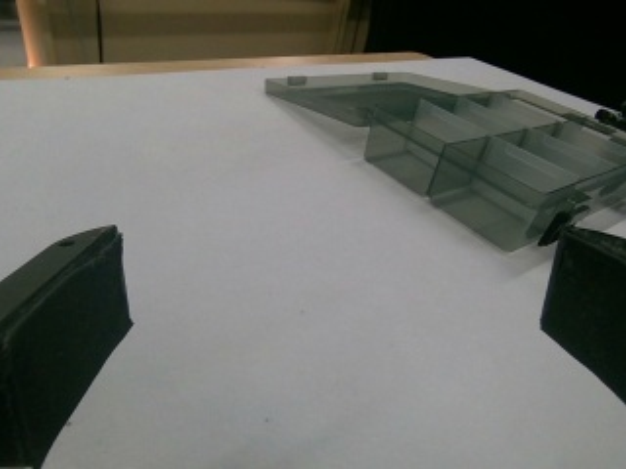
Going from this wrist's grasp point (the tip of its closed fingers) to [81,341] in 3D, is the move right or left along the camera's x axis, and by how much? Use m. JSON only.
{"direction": "left", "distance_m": 0.044}

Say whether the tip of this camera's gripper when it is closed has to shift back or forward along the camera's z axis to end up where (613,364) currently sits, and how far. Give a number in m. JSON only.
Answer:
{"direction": "back", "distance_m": 0.031}

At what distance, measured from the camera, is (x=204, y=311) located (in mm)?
178

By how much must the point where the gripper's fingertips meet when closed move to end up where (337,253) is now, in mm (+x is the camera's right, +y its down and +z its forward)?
(9, 8, 114)

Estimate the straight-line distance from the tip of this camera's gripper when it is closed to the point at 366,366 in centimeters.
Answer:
8.0

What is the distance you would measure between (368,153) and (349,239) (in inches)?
4.01

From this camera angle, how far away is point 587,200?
0.830ft

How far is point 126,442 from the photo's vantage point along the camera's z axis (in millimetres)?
130

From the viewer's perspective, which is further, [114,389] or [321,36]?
[321,36]

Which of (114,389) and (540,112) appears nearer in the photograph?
(114,389)

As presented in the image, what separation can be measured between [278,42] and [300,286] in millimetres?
1755

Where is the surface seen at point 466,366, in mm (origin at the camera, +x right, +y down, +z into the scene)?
(64, 55, 180)

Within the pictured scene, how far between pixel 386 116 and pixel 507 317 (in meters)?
0.151

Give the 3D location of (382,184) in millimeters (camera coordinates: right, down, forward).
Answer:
(47, -34, 295)

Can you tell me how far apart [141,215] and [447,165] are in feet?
0.594

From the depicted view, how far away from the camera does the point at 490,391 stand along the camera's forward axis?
6.78 inches

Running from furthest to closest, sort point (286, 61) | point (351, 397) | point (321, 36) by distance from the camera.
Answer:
point (321, 36)
point (286, 61)
point (351, 397)

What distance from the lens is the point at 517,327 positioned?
8.10 inches

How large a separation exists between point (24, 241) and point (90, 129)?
125 millimetres

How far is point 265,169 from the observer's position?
286 millimetres

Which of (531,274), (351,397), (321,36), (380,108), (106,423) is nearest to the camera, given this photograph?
(106,423)

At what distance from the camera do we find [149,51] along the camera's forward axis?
4.859 ft

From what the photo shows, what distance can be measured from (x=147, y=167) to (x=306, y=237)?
0.371ft

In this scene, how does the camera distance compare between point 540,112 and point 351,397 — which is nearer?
point 351,397

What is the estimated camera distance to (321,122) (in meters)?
0.368

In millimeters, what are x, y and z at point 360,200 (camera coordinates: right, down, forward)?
(30, -22, 275)

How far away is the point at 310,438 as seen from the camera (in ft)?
0.468
